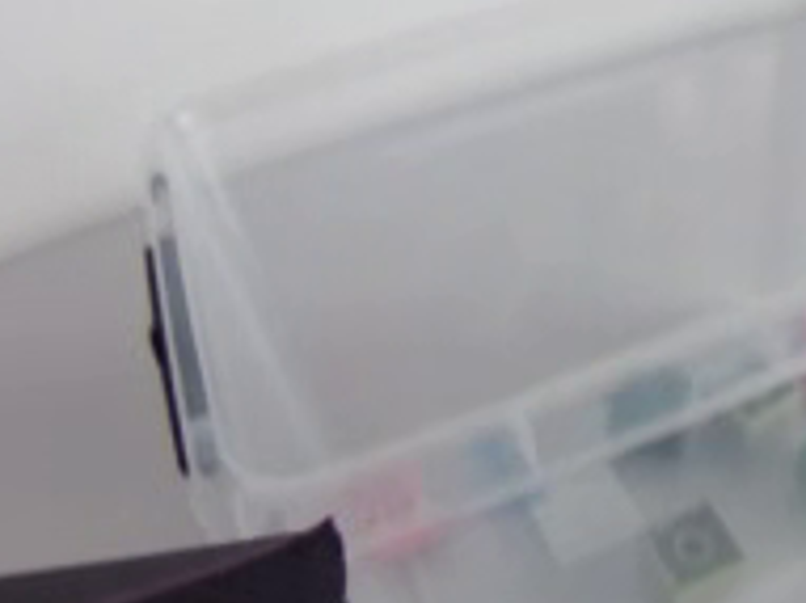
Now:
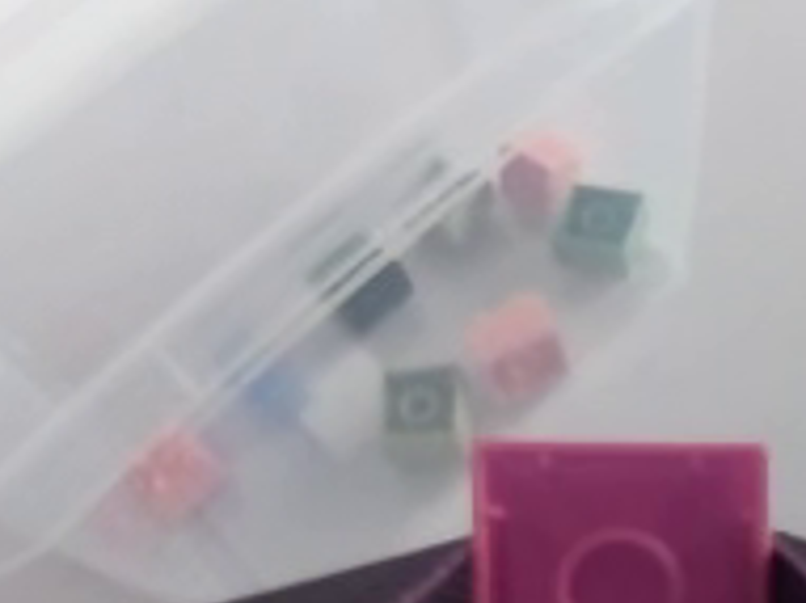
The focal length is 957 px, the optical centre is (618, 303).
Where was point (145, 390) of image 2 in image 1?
[473, 452]
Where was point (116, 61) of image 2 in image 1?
[475, 118]
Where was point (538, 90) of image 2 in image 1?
out of view
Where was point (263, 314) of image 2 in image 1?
[603, 422]
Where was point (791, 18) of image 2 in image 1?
out of view
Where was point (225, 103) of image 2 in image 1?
[558, 193]
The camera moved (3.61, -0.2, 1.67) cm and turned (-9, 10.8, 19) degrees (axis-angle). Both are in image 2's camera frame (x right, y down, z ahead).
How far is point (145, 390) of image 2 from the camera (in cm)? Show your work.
Same point in image 1: (473, 452)
Lens distortion: too large to triangulate
Depth by eye ≈ 17.9 cm
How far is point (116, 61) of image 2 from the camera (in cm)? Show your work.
Same point in image 1: (475, 118)
Lens distortion: too large to triangulate
Depth by eye ≈ 30.2 cm
